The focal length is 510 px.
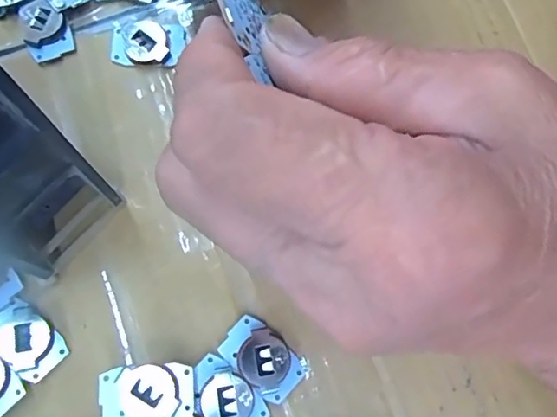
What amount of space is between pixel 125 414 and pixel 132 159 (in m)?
0.093

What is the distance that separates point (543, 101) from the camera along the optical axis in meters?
0.105

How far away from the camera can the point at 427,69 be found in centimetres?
11.4

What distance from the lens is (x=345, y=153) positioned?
0.290 ft

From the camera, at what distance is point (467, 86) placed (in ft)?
0.357

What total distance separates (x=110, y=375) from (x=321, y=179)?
116mm

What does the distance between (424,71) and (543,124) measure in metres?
0.028

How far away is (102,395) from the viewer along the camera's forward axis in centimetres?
16.5

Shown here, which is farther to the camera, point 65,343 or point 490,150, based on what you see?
point 65,343

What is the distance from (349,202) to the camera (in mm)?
87

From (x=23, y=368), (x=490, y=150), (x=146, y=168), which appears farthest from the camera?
(x=146, y=168)

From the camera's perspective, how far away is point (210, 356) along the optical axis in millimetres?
178

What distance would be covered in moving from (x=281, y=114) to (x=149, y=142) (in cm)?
12.1

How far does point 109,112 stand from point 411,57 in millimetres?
131

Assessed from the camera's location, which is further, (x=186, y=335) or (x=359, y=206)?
(x=186, y=335)

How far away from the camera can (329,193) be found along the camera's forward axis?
3.45 inches

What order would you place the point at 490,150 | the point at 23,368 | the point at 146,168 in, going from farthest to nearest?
1. the point at 146,168
2. the point at 23,368
3. the point at 490,150

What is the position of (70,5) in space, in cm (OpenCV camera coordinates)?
(-8.4, -8.2, 20.6)

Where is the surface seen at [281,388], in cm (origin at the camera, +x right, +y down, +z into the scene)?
(0.1, 6.3, 17.7)

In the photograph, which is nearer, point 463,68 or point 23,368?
point 463,68

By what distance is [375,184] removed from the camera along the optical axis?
86 millimetres

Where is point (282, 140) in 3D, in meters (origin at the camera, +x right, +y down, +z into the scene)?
(0.001, -0.012, 0.090)
